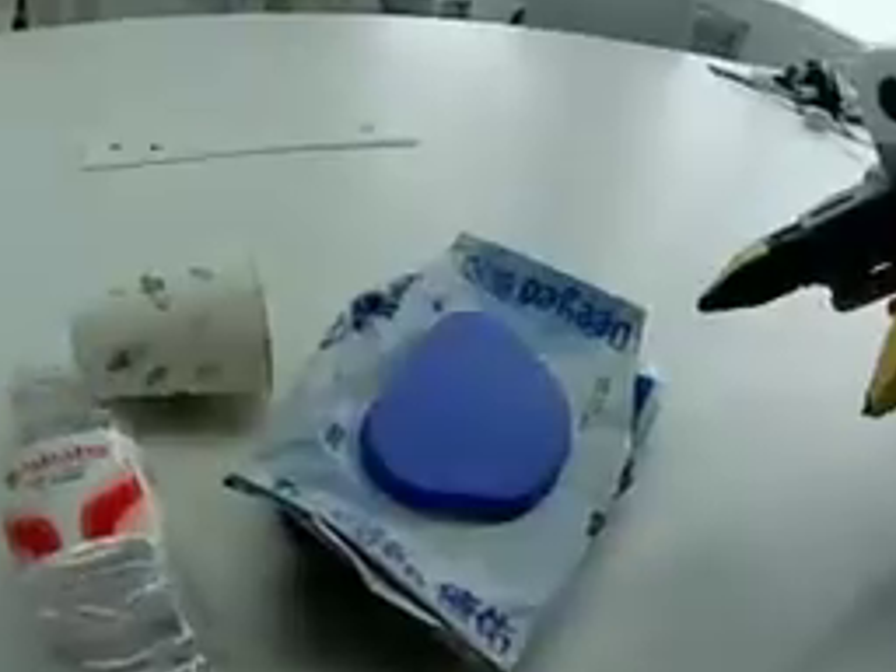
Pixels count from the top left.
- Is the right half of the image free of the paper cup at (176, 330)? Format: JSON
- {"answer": "yes"}
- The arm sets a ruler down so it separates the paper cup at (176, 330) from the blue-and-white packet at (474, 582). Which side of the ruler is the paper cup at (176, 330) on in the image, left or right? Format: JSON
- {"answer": "left"}
